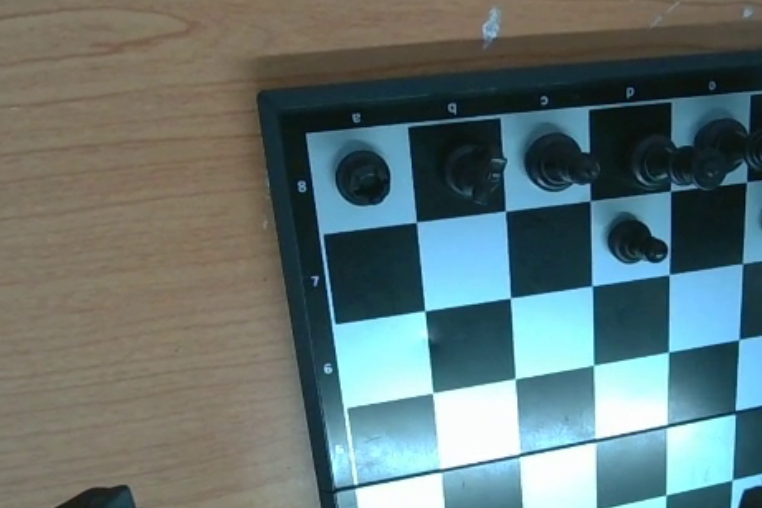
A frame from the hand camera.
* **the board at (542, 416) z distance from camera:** 25 centimeters
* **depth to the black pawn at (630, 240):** 23 centimeters
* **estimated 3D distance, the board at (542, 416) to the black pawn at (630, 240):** 7 centimeters
